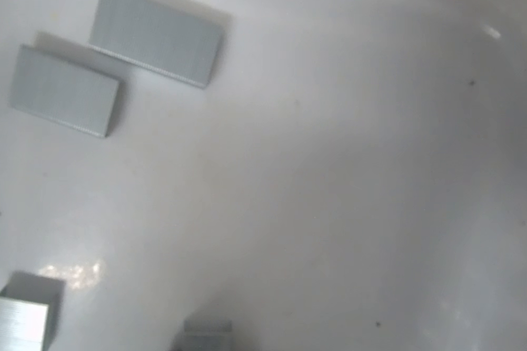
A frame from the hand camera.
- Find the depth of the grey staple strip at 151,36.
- around 0.078 meters
